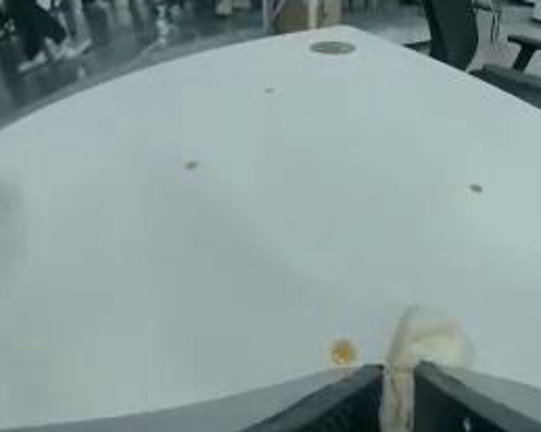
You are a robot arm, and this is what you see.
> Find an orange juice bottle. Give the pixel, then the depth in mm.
I don't see any orange juice bottle in this image.
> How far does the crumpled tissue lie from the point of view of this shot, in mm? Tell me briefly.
It's 104 mm away.
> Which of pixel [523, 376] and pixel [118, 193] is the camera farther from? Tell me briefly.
The farther one is pixel [118, 193].
